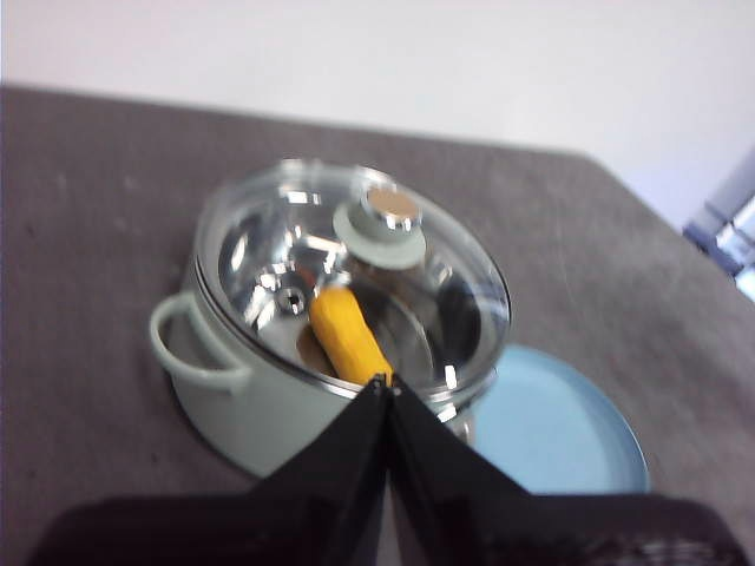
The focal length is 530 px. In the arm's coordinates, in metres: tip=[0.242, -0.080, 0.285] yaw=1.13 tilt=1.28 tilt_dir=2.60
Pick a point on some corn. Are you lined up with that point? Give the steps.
Corn: pixel (346, 335)
Where the gripper would land, going straight down: below the image
Offset right in the image ≈ 0.031 m
Offset up in the image ≈ 0.211 m
Image right, in the arm's axes = (cos(yaw), sin(yaw)) = (cos(1.13), sin(1.13)) = (0.427, 0.904)
Image up, in the arm's axes = (-sin(yaw), cos(yaw)) = (-0.904, 0.427)
Move = offset right · image right + offset up · image up = 0.031 · (0.427, 0.904) + 0.211 · (-0.904, 0.427) = (-0.178, 0.118) m
New position = tip + move = (0.242, -0.080) + (-0.178, 0.118) = (0.064, 0.038) m
Distance to move = √((-0.178)² + 0.118²) = 0.214 m
Lined up (within 0.02 m)? 0.214 ≥ 0.02, so no
